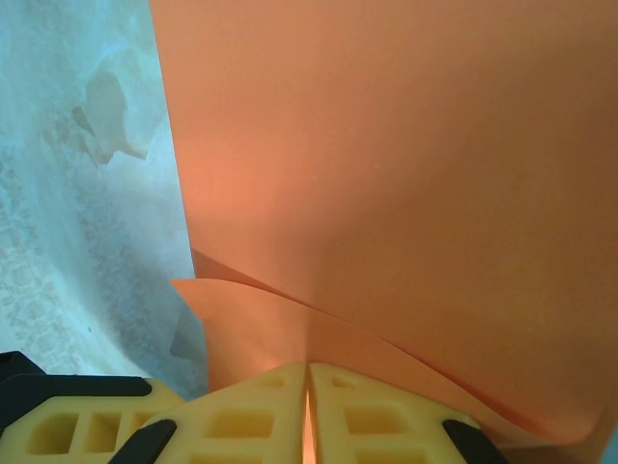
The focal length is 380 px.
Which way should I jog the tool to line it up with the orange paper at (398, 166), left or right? right
